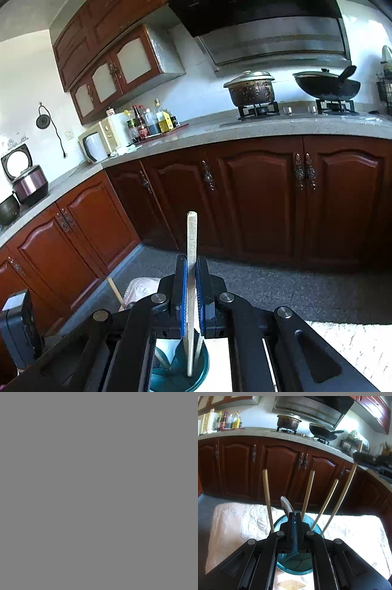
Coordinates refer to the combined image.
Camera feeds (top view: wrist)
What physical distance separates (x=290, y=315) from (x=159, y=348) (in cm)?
25.9

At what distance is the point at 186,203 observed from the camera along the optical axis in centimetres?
98.9

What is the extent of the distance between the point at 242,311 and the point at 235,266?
108.9cm

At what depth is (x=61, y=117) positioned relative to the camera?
1.28m

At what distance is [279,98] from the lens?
951mm

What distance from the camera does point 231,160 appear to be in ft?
2.44

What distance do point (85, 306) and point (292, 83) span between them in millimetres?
1985

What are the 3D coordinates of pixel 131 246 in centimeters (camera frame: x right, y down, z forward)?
(-51.3, 39.3, 138.5)

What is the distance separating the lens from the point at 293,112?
0.67 m

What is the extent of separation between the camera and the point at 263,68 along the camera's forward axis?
34.83 inches

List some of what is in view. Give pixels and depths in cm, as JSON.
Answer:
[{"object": "teal cup", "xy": [200, 371], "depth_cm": 16.0}]

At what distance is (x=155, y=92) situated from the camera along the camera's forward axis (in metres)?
1.31

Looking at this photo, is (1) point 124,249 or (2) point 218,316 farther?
(1) point 124,249

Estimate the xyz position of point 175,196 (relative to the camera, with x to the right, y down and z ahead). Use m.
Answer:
(-0.115, 0.002, 1.006)

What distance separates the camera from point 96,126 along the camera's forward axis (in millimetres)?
1226

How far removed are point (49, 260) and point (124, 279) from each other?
23.05 inches

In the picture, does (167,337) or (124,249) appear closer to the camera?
(167,337)
